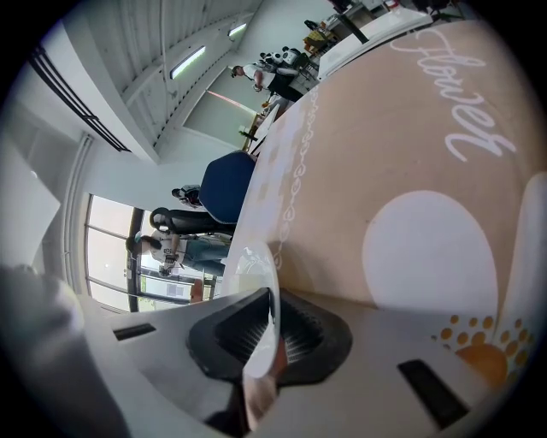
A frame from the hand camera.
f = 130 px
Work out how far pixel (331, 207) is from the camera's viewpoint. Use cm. 8.8 centimeters
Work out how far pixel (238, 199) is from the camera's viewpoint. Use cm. 77.1 centimeters
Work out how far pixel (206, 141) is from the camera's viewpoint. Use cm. 287.6 centimeters
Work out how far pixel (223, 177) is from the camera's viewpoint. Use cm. 73.6 centimeters
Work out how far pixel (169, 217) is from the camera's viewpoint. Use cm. 73.1 centimeters
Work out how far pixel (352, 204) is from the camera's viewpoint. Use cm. 7.4 centimeters
